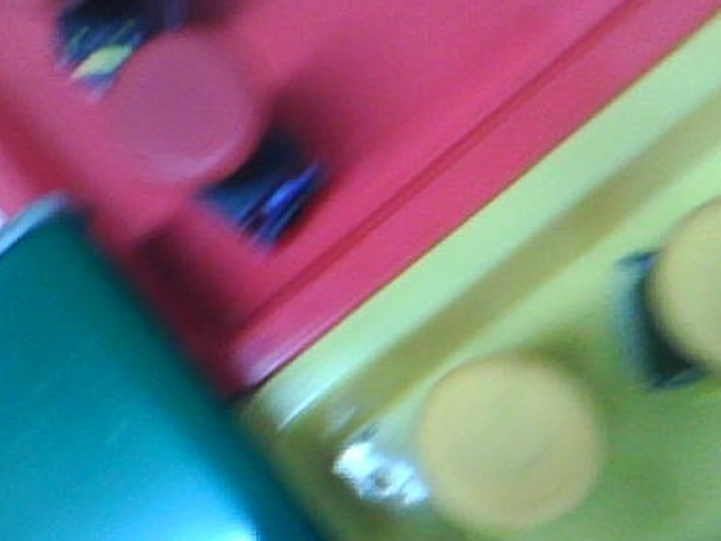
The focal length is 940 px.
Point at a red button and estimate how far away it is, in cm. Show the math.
Location: (188, 113)
Edges: (142, 49), (229, 173)
Span in the image = sqrt((229 - 142)^2 + (173 - 49)^2) = 151 px
True span: about 3.5 cm
Depth = focal length * true span / span in the image = 940 * 3.5 / 151 = 21.8 cm
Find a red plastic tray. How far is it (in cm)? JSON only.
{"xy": [425, 73], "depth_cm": 28.2}
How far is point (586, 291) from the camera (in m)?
0.27
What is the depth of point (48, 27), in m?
0.31
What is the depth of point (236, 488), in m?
0.22
